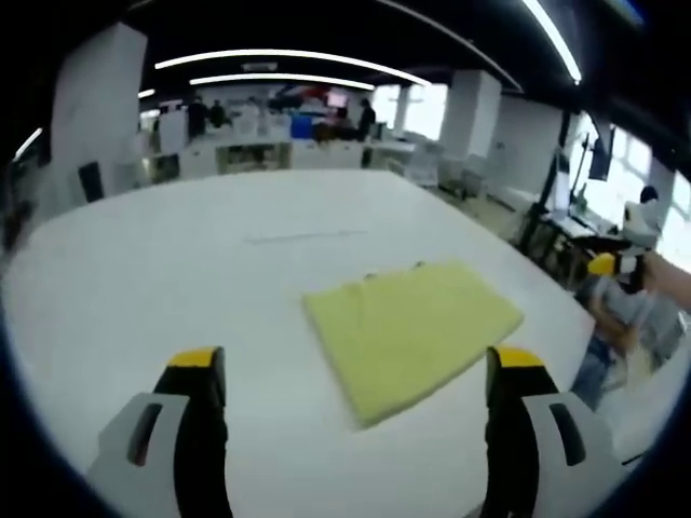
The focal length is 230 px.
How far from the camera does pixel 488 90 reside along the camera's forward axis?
2.846 metres

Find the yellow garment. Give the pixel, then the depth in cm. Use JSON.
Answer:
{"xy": [410, 335], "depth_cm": 30.8}

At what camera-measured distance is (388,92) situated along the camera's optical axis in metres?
5.907

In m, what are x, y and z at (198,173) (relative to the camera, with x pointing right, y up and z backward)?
(-1.526, 0.779, -1.761)

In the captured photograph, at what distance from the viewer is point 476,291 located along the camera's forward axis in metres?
0.412

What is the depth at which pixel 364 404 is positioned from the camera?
0.217 meters

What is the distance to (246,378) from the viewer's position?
0.221m

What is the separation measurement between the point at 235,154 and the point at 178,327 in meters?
4.617

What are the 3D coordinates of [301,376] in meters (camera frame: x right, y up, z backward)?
(-0.063, -0.146, -0.239)

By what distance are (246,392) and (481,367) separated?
12.38 inches

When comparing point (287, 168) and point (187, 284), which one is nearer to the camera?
point (187, 284)

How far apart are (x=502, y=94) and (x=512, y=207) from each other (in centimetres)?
252.8

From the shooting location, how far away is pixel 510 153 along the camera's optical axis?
356.2 centimetres

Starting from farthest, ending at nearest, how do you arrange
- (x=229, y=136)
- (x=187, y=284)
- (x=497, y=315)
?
(x=229, y=136), (x=497, y=315), (x=187, y=284)

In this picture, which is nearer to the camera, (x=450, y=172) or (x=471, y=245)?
(x=471, y=245)

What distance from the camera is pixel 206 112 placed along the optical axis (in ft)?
9.846

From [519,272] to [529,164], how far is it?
4359 millimetres

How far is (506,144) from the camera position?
11.679 ft

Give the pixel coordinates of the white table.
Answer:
[151, 281]
